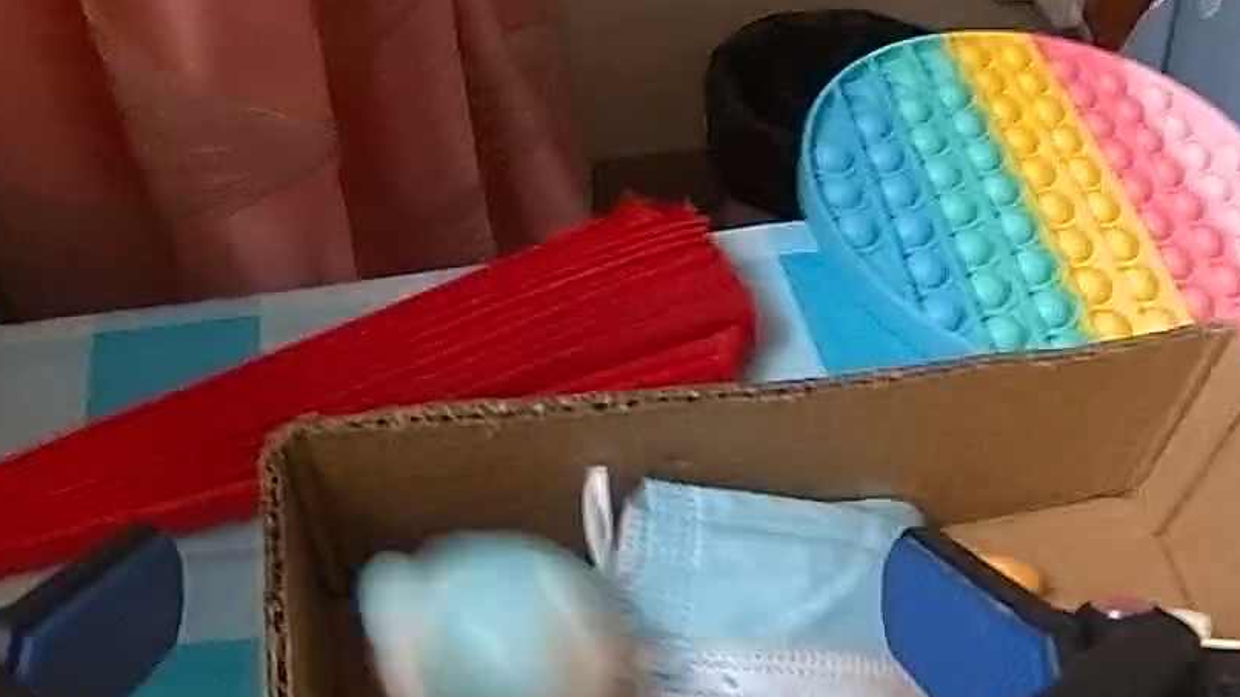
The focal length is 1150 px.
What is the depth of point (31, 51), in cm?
43.1
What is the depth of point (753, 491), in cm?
25.7
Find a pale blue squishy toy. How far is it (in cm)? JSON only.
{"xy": [497, 674], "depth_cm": 20.2}
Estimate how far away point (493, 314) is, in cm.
32.5
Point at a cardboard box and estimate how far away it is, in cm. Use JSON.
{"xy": [748, 428], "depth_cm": 24.3}
